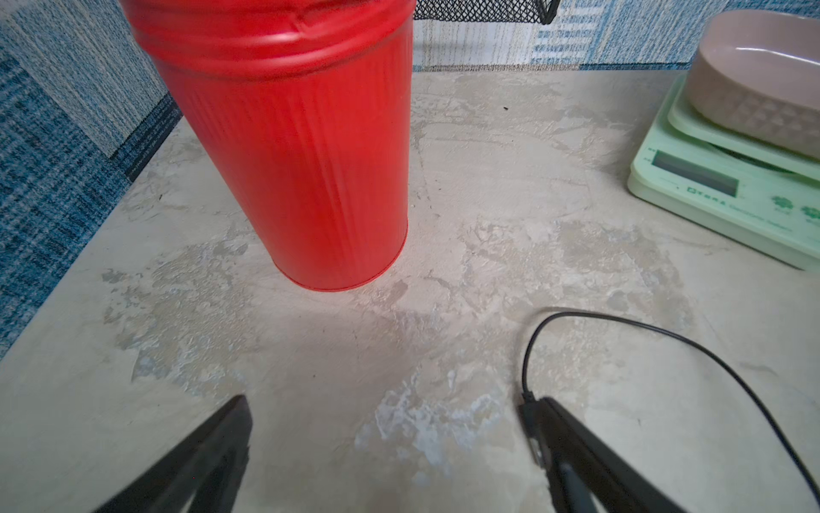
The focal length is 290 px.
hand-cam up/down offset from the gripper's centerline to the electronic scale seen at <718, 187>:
up 0.031 meters
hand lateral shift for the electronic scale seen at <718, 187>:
right 0.231 meters
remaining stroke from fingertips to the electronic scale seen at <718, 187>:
0.139 meters
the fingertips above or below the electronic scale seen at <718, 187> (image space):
below
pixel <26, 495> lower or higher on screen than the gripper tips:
lower
